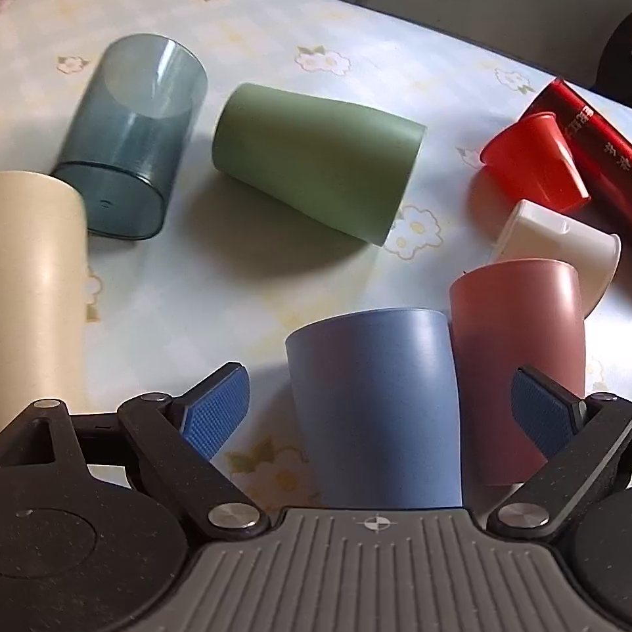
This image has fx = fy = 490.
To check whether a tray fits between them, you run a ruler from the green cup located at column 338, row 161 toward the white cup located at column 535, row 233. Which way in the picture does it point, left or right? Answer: Right.
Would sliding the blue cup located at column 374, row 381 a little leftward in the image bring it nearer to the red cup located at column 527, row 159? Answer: No.
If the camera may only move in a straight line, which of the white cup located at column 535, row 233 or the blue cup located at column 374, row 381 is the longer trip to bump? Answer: The white cup.
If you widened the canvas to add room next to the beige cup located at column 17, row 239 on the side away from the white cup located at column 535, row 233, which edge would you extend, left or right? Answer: Left.
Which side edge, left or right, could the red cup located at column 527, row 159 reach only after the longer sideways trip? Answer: Left.
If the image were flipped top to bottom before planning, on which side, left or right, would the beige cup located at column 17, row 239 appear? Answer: Left.
